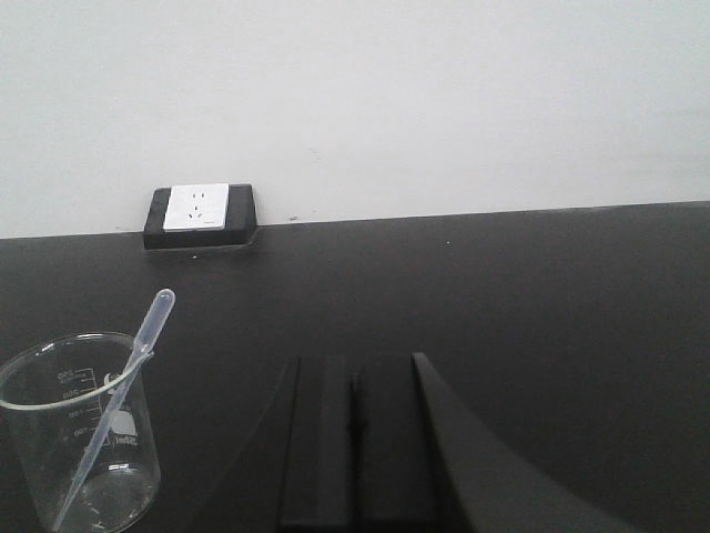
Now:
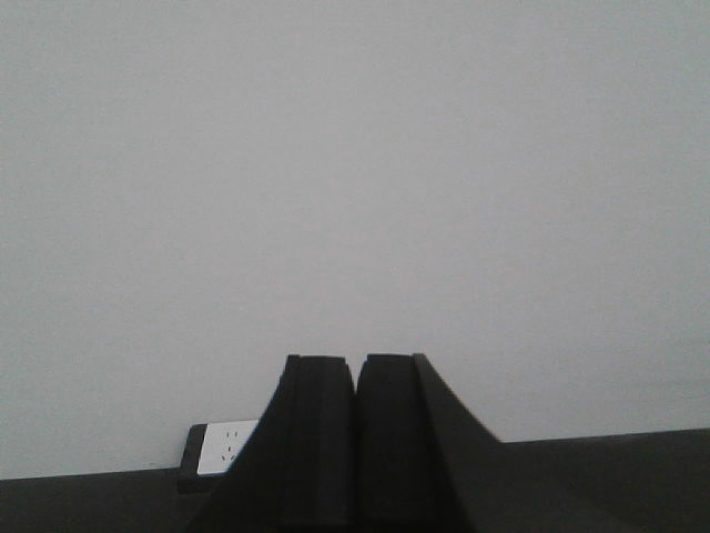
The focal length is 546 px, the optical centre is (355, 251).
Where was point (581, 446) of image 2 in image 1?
[556, 216]
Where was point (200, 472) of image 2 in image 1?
[166, 227]
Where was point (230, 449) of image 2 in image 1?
[197, 208]
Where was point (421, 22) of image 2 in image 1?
out of view
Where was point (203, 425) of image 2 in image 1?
[168, 189]
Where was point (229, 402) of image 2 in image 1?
[194, 166]
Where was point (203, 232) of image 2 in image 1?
out of view
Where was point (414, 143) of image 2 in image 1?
out of view
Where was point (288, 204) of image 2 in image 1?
out of view
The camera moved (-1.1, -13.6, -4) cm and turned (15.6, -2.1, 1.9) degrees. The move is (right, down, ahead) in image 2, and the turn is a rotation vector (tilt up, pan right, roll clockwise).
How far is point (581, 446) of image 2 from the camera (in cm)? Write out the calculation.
Same point in image 1: (556, 216)
Lens distortion: small
Corrected for the turn = (556, 216) rotated by (-15.6, 2.1, -1.9) degrees = (584, 360)
Disparity in y = 360 − 446 = -86 px
Pixels from centre = 360 − 251 = 109 px
Depth = (focal length × move down − pixels from centre × move ahead) / disparity = (546 × (-13.6) − 109 × (-4)) / (-86) = (-7425.6 − (-436)) / (-86) = -6989.6 / (-86) = 81.3 cm
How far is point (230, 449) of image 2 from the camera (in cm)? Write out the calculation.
Same point in image 1: (197, 208)
Lens distortion: small
Corrected for the turn = (197, 208) rotated by (-15.6, 2.1, -1.9) degrees = (217, 363)
Disparity in y = 363 − 449 = -86 px
Pixels from centre = 363 − 251 = 112 px
Depth = (focal length × move down − pixels from centre × move ahead) / disparity = (546 × (-13.6) − 112 × (-4)) / (-86) = (-7425.6 − (-448)) / (-86) = -6977.6 / (-86) = 81.1 cm
